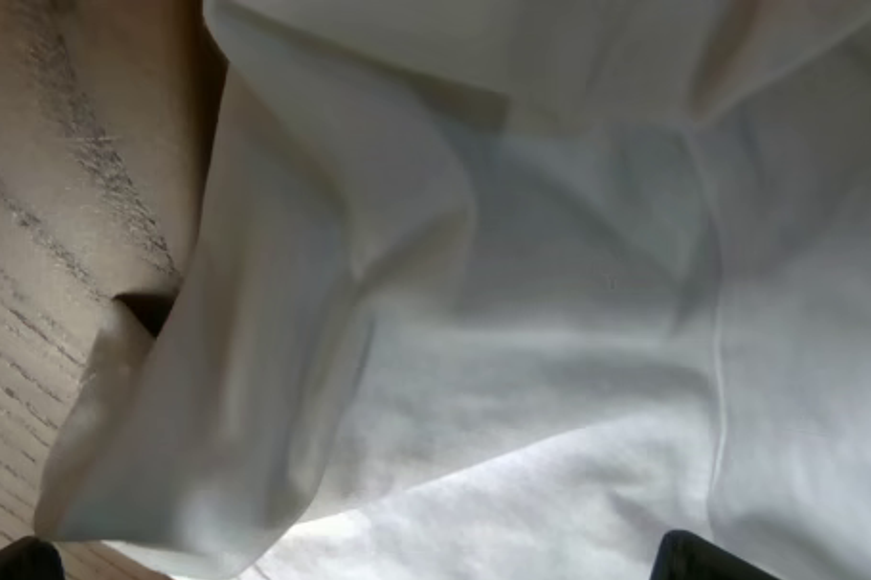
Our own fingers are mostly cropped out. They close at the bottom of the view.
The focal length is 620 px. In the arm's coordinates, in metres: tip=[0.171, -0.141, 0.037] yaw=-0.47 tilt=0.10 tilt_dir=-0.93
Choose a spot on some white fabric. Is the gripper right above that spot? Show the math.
White fabric: pixel (559, 332)
Spot straight below the gripper: (326, 426)
Error right in the picture ≈ 0.049 m
Error up in the picture ≈ 0.016 m
Picture right, in the arm's axes = (cos(yaw), sin(yaw)) = (cos(-0.47), sin(-0.47)) = (0.892, -0.453)
Picture up, in the arm's axes = (-sin(yaw), cos(yaw)) = (0.453, 0.892)
Move = error right · picture right + error up · picture up = 0.049 · (0.892, -0.453) + 0.016 · (0.453, 0.892) = (0.051, -0.008) m
Goal = tip + move = (0.171, -0.141) + (0.051, -0.008) = (0.222, -0.149) m
Length of the move = √(0.051² + (-0.008)²) = 0.052 m
Lined up (within 0.02 m)? 0.052 ≥ 0.02, so no
